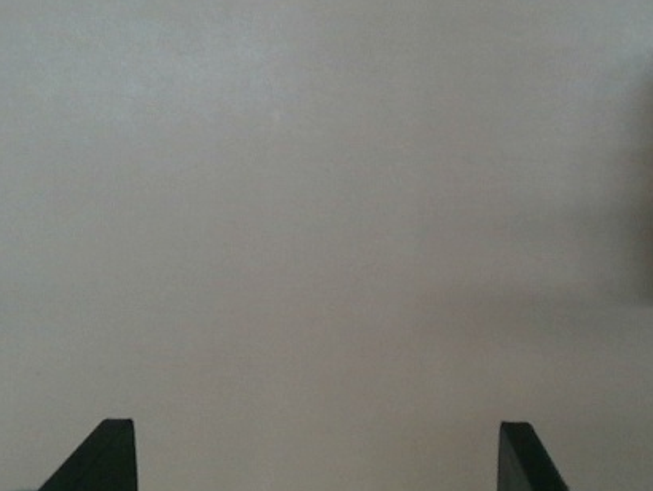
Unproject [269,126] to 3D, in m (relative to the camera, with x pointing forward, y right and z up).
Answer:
(0.618, -0.056, 0.119)

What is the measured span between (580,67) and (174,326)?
489 mm

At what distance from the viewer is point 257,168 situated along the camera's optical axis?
2.055ft

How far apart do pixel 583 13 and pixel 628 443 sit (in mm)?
448

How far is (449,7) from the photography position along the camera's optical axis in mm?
582

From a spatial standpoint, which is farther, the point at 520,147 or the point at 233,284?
the point at 233,284

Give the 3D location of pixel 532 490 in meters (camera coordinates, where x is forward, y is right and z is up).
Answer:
(0.118, 0.040, -0.047)

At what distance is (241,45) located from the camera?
60.5cm

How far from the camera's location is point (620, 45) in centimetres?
57.6

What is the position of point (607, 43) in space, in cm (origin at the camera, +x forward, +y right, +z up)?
(57.7, 27.2, 19.5)

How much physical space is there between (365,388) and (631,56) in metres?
0.428

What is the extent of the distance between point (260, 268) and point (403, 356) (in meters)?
0.176

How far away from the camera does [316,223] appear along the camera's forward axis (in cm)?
63.2

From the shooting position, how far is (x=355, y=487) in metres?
0.682

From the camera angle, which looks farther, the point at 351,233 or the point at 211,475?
the point at 211,475

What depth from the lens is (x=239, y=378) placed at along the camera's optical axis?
0.670 metres

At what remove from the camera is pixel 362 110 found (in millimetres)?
608

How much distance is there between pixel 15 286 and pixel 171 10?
333 mm

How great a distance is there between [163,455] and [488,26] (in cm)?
56.5

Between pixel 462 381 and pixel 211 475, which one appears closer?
pixel 462 381

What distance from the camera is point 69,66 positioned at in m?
0.622

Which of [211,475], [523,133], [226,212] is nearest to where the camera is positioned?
[523,133]

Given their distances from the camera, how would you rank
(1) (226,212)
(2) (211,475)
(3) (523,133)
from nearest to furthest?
(3) (523,133), (1) (226,212), (2) (211,475)
